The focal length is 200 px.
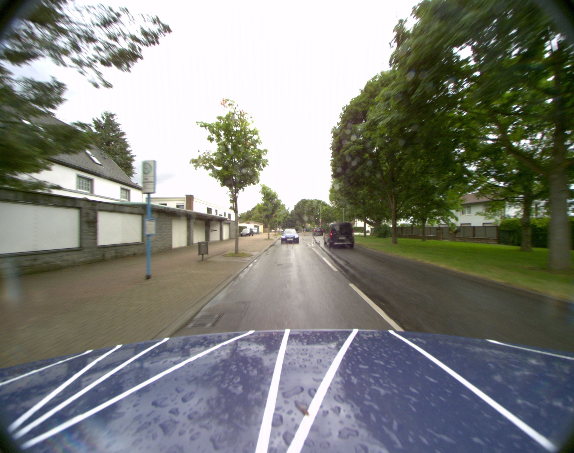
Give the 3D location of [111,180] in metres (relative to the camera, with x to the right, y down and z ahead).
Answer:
(-13.87, -3.78, 15.83)

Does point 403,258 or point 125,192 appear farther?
point 125,192

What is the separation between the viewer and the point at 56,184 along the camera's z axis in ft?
38.8

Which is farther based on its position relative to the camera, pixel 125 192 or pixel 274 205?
pixel 274 205

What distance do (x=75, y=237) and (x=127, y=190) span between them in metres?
13.3

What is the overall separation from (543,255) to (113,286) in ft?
63.6

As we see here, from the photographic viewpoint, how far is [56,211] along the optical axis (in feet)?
21.4

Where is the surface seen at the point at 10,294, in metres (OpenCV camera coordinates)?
(-6.38, 1.50, 4.64)

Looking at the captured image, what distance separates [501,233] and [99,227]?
31551 mm

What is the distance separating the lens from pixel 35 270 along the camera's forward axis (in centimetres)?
587

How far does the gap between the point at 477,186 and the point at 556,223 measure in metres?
9.46

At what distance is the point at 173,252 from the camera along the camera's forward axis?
474 inches

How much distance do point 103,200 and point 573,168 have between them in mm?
23780

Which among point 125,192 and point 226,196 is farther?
point 125,192

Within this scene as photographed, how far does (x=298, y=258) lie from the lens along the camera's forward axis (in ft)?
34.9

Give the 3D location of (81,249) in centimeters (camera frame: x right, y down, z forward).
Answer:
(-733, 75, 715)

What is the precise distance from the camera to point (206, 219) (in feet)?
65.4

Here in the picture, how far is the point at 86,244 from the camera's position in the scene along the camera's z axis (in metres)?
7.31

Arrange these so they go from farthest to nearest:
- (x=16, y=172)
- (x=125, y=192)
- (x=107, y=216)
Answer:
(x=125, y=192), (x=107, y=216), (x=16, y=172)

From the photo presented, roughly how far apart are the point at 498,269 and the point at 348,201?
67.3 ft

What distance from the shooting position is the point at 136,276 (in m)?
6.58

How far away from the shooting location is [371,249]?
12285 millimetres

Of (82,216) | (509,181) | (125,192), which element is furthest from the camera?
(125,192)
